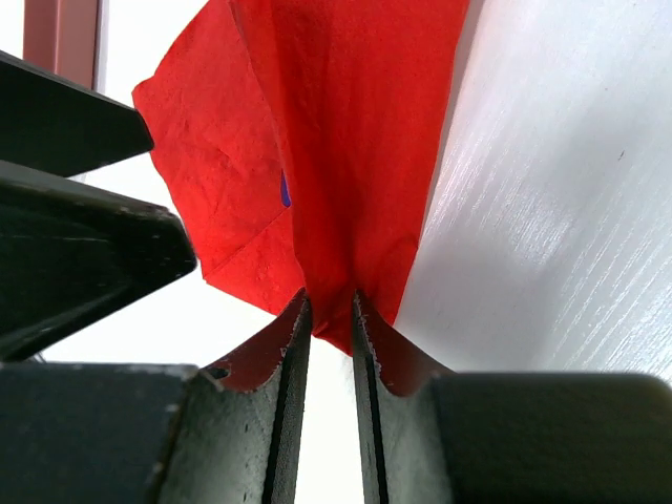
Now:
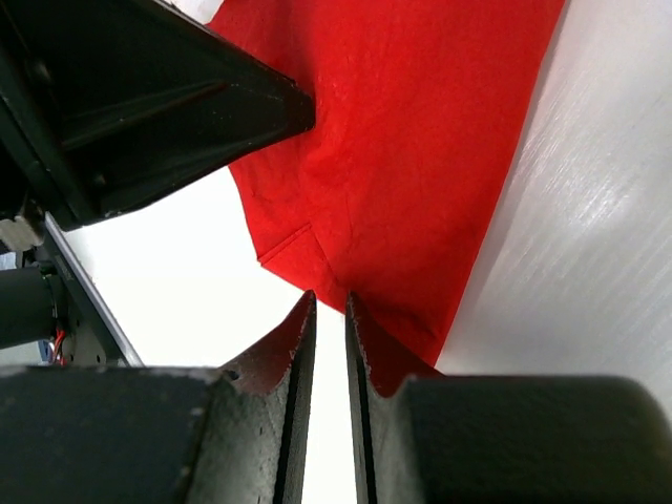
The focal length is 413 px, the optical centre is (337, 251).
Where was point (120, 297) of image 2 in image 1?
hidden
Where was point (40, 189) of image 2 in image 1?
moved
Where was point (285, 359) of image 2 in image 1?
on the gripper
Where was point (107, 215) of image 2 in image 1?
moved
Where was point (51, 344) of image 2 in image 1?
out of view
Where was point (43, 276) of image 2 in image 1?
out of view
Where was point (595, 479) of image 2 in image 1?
on the gripper
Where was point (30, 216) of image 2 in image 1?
moved
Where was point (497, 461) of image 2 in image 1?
on the gripper
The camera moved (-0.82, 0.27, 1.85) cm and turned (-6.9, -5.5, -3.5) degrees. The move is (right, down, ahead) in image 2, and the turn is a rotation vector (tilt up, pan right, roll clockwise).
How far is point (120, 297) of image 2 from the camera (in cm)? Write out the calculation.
In image 1: hidden, so can't triangulate
Depth by eye: about 29.0 cm
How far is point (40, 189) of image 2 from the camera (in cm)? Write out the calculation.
In image 1: it moved, so can't triangulate
Depth by eye: about 10.2 cm
